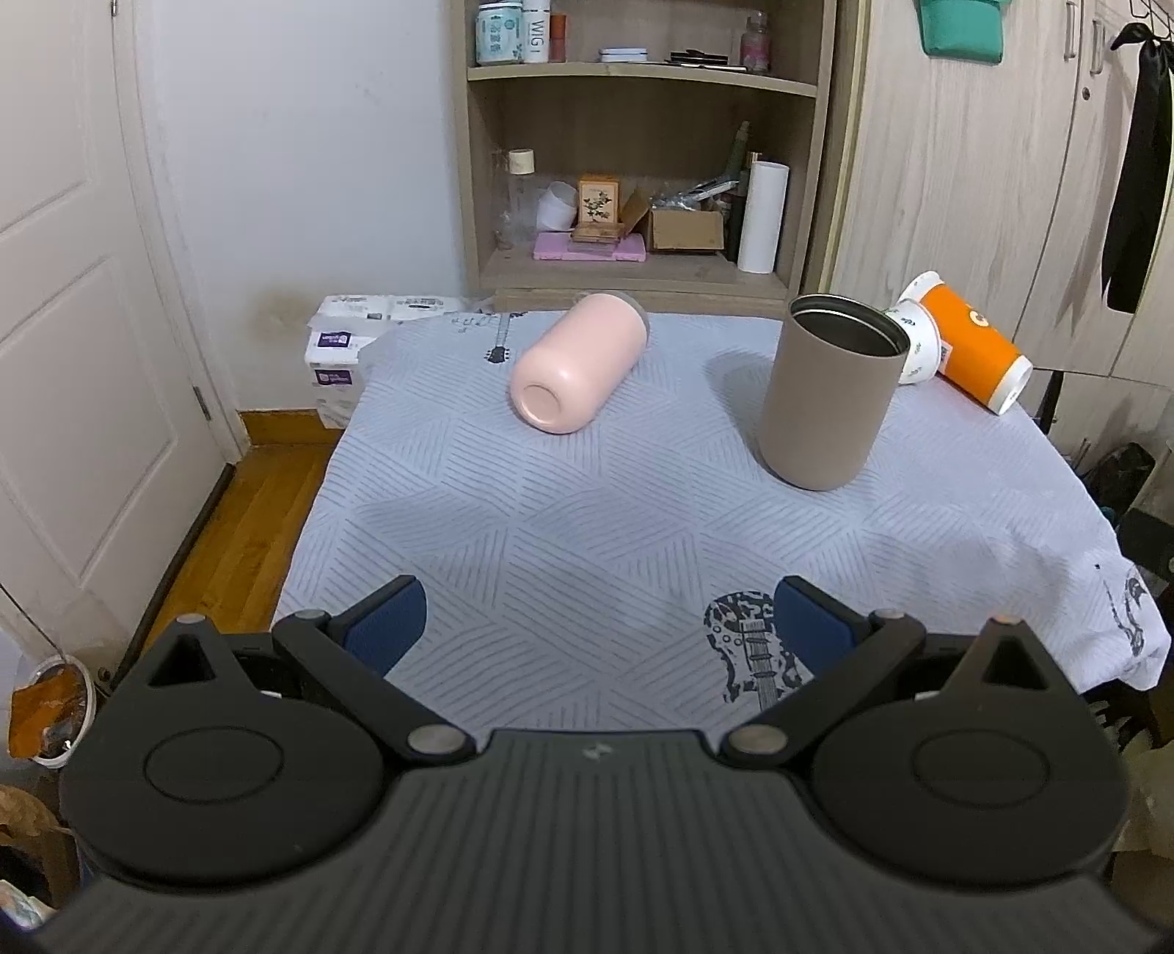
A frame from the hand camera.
Operator: Which is the more faraway one, the taupe metal tumbler seen at column 841, row 352 or the pink tumbler seen at column 572, row 369?
Robot: The pink tumbler.
Operator: From this vantage point, how far off is the grey patterned cloth?
Robot: 11 in.
Operator: Tell me how wide the pink tumbler seen at column 572, row 369 is.
Robot: 2 in.
